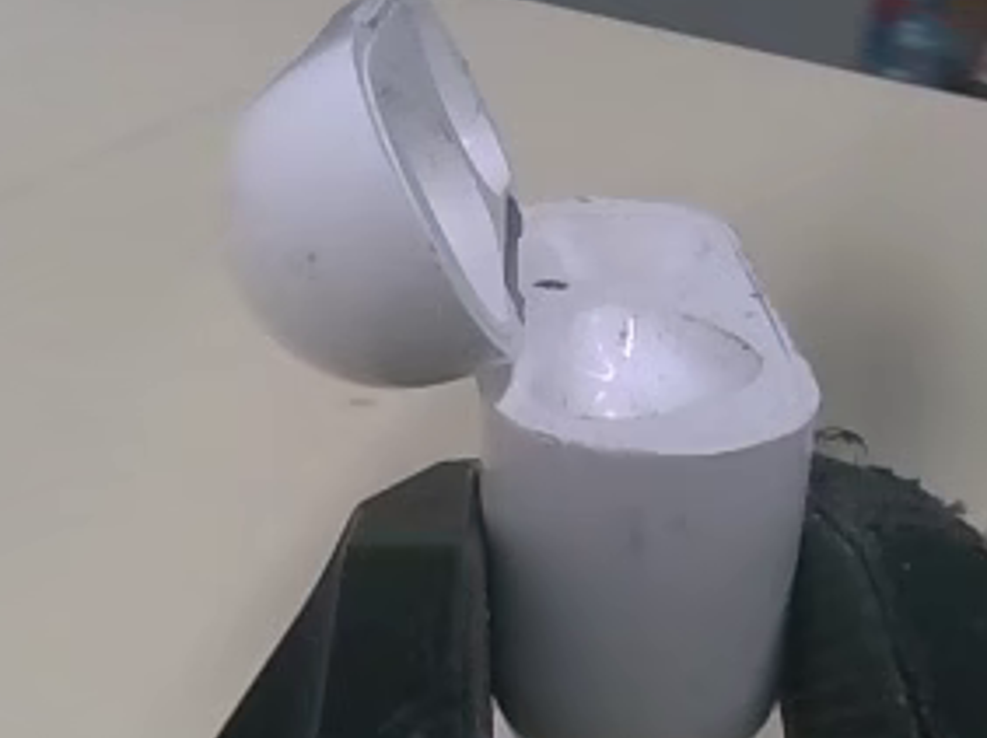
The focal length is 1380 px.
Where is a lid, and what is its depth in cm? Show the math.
Position in the image: (372, 215)
Endpoints: (299, 56), (445, 378)
Size in the image = √((445 - 299)² + (378 - 56)²) = 354 px
Physical size ≈ 2.1 cm
Depth = focal length × physical size / size in the image = 1380 × 2.1 / 354 = 8.2 cm
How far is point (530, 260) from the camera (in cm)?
9.2
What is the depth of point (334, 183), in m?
0.075
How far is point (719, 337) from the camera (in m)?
0.084
